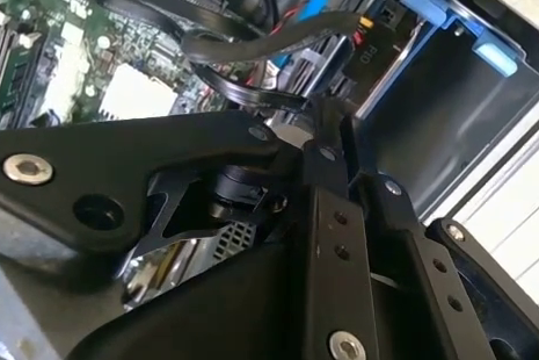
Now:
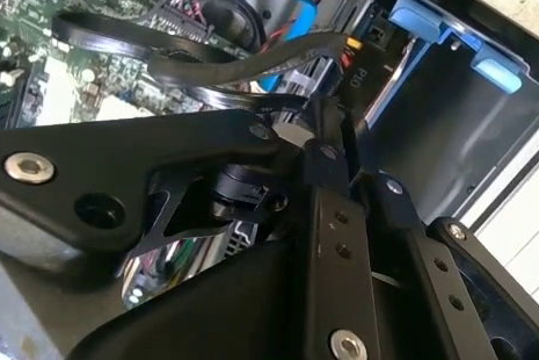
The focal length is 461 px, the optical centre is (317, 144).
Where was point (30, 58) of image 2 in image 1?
[48, 22]
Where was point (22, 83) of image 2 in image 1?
[39, 46]
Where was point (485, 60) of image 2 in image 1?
[485, 44]
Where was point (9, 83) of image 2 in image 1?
[27, 45]
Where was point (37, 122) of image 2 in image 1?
[50, 88]
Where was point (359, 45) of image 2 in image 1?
[371, 25]
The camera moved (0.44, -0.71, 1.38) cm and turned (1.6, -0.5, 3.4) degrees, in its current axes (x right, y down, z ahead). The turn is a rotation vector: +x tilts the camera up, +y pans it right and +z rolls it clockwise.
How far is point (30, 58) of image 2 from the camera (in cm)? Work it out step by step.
Same point in image 1: (48, 22)
Lens distortion: small
Without the rotation = (48, 22) rotated by (-1.6, 0.5, -3.4) degrees = (49, 52)
Disparity in x = 49 - 30 = 19 px
Pixels from centre = 49 - 317 = -268 px
Depth = (focal length · move right - pixels from centre · move ahead) / disparity = (461 · 0.44 - (-268) · 1.38) / 19 = (202.84 - (-369.84)) / 19 = 572.68 / 19 = 30.1 cm
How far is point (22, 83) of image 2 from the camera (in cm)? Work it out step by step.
Same point in image 1: (39, 46)
Lens distortion: small
Without the rotation = (39, 46) rotated by (-1.6, 0.5, -3.4) degrees = (41, 76)
Disparity in x = 41 - 22 = 19 px
Pixels from centre = 41 - 317 = -276 px
Depth = (focal length · move right - pixels from centre · move ahead) / disparity = (461 · 0.44 - (-276) · 1.38) / 19 = (202.84 - (-380.88)) / 19 = 583.72 / 19 = 30.7 cm
